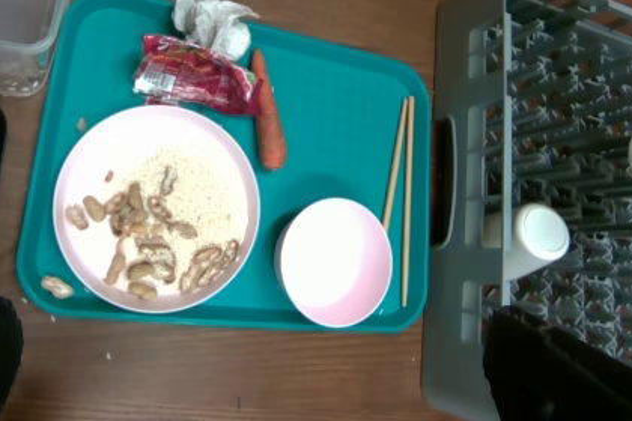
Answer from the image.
The white plate located at (140,130) — depth? [centimeters] A rough figure will do. Answer in JSON.
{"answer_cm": 45}

For the next grasp on the white plate located at (140,130), shift left or shift right? Answer in JSON.
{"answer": "left"}

